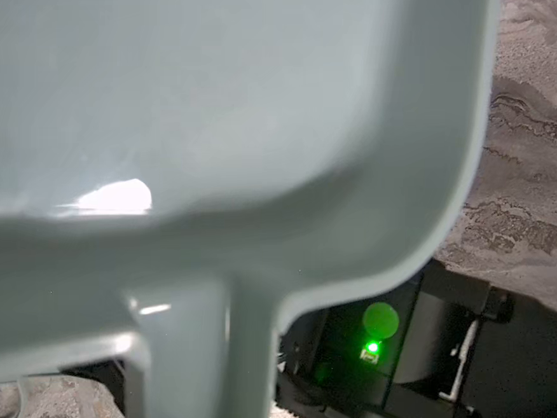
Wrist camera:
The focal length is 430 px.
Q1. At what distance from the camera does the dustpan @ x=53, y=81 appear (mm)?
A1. 52

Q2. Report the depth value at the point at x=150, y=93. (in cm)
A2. 5.8

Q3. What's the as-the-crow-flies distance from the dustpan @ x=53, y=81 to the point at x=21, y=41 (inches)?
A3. 0.2

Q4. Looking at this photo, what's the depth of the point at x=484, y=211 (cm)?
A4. 45.5

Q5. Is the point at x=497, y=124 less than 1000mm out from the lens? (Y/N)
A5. Y

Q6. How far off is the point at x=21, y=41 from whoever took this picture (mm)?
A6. 49

